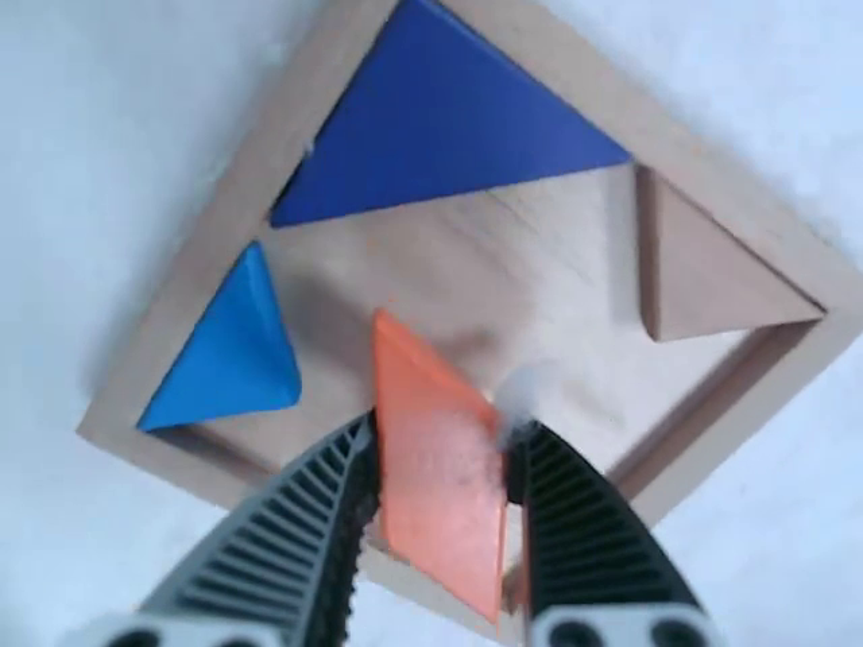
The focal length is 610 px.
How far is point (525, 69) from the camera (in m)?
0.11
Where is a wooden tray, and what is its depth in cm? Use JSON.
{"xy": [231, 229], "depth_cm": 11.6}
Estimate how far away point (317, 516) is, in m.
0.10
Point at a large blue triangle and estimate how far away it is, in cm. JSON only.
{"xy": [445, 121], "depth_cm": 10.9}
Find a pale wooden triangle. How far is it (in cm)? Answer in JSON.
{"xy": [695, 263], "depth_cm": 12.4}
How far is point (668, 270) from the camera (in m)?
0.12
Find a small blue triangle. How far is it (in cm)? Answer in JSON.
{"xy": [231, 344], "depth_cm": 12.4}
